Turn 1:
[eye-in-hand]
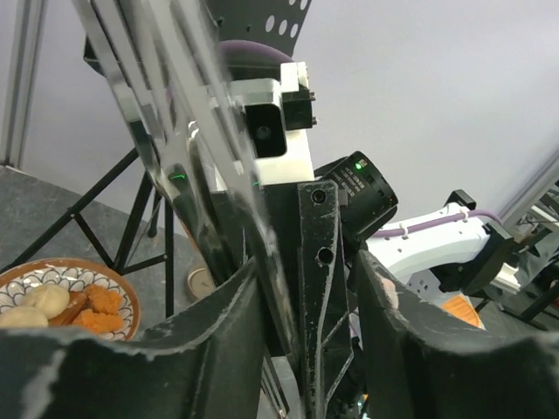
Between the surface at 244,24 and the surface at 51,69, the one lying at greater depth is the surface at 51,69.
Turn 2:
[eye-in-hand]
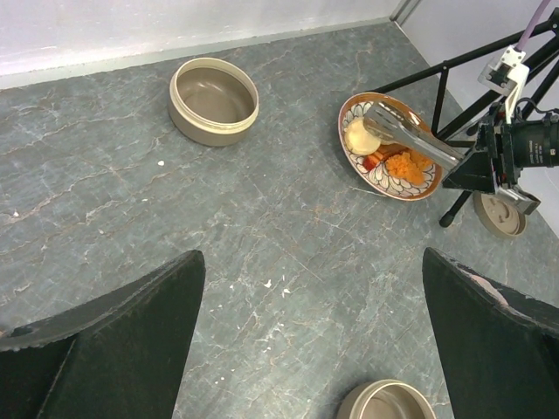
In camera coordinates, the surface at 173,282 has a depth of 119mm.
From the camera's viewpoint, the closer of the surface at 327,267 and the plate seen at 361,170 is the surface at 327,267.
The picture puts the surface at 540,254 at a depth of 687mm.
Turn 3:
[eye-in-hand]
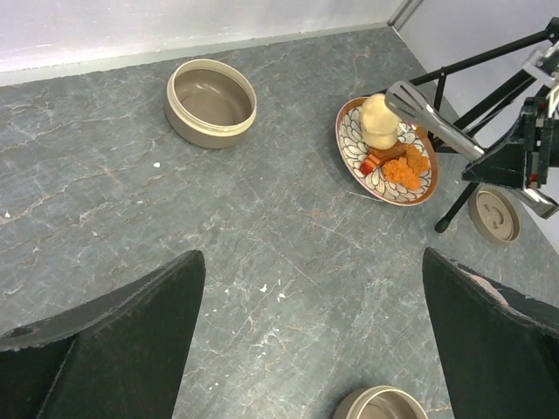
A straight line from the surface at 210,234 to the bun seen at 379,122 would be 308mm long.
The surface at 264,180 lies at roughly 536mm from the camera.
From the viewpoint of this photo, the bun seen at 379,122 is 576mm away.
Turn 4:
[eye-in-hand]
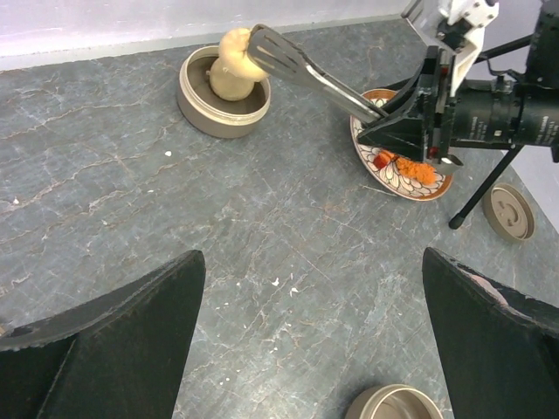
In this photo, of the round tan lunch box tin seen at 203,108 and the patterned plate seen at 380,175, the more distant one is the patterned plate.
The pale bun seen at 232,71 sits 471mm from the camera.
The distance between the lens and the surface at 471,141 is 349mm.
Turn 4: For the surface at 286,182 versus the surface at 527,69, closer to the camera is the surface at 527,69.
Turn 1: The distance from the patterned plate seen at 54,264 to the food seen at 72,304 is 80mm.
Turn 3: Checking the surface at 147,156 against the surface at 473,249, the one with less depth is the surface at 147,156.
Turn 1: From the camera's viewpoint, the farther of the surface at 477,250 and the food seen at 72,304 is the food seen at 72,304.
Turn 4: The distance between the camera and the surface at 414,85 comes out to 365mm.
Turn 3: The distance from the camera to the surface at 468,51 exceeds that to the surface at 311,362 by 320mm.
